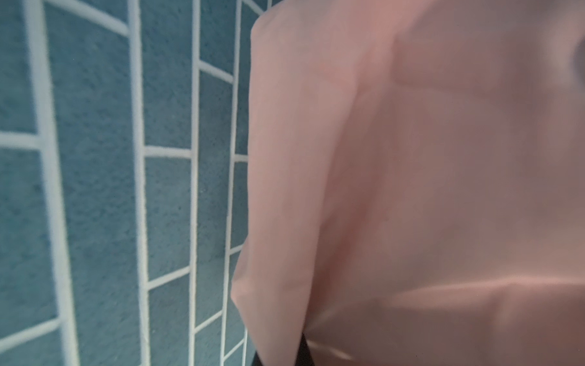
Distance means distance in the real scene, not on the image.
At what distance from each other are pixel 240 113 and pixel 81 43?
0.377 feet

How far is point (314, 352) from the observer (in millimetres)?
106

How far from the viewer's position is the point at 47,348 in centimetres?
11.4

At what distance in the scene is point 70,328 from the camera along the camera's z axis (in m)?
0.122

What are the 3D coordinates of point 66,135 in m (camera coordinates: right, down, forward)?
(-0.123, -0.024, 0.114)

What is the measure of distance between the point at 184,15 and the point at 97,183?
12.0cm

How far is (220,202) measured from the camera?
0.680 ft

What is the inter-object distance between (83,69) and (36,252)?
96 millimetres

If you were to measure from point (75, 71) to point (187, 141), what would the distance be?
7.1cm

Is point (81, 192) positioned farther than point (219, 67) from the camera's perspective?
No

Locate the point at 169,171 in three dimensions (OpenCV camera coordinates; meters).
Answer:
(-0.095, -0.007, 0.163)

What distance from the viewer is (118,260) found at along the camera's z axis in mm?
141

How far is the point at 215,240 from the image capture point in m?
0.207

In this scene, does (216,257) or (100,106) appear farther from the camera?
(216,257)

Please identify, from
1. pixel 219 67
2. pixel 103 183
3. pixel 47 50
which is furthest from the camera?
pixel 219 67

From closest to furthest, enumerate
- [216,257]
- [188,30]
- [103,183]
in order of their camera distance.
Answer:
[103,183] → [188,30] → [216,257]

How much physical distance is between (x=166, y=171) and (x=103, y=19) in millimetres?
87

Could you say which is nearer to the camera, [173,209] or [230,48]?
[173,209]

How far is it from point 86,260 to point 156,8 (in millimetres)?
154

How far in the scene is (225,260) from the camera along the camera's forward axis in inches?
8.76

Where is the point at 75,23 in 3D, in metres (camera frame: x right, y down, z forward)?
(-0.113, -0.077, 0.113)

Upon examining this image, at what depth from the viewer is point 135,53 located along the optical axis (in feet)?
0.448

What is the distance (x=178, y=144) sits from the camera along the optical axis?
167mm
